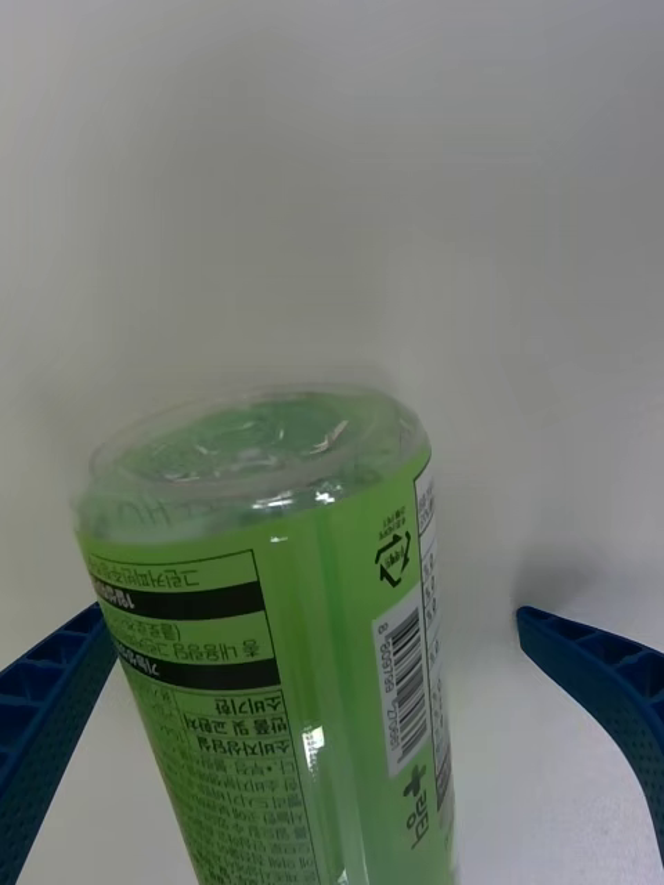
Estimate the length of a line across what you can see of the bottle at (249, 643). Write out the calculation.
True size ≈ 5.5 cm
Endpoints: (117, 652), (438, 631)
Size in the image = √((438 − 117)² + (652 − 631)²) = 322 px
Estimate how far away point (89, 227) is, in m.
0.120
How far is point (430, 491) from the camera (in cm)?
12.5
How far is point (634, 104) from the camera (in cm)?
9.2
